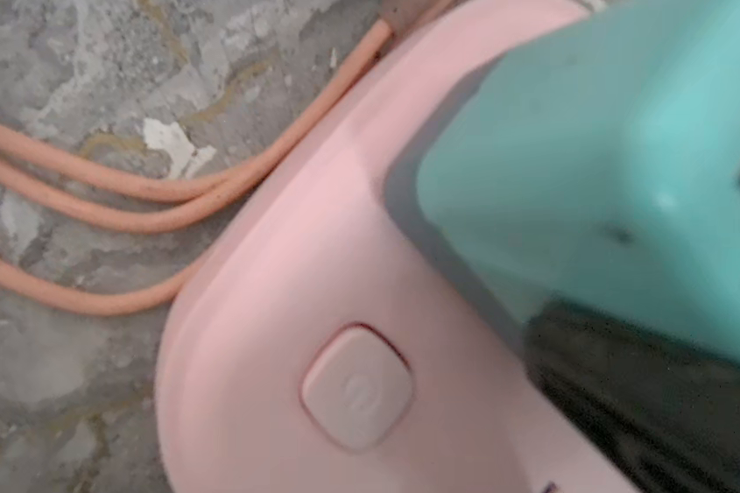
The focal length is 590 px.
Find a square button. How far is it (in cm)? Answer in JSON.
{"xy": [355, 386], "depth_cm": 8.7}
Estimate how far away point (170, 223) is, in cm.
11.0
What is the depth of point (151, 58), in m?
0.110
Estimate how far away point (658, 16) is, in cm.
5.1
